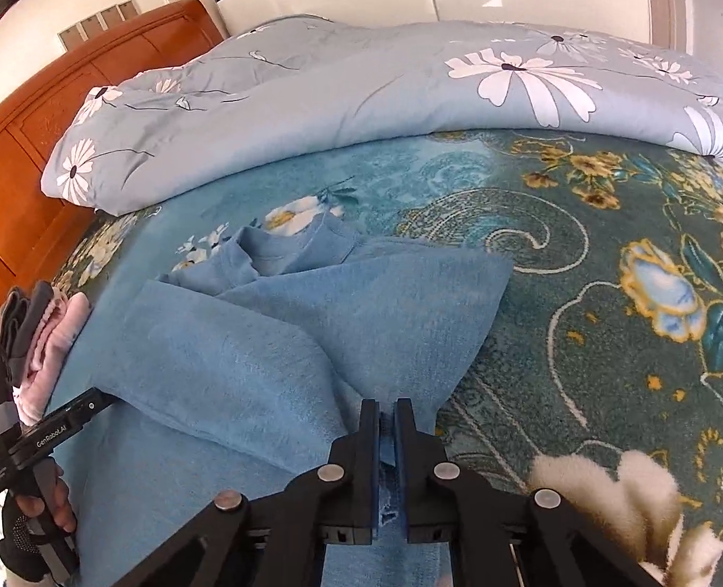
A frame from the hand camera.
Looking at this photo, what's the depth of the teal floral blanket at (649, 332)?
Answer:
Around 13.7 centimetres.
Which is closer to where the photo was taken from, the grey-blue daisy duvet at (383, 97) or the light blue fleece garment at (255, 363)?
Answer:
The light blue fleece garment is closest.
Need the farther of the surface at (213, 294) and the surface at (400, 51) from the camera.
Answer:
The surface at (400, 51) is farther.
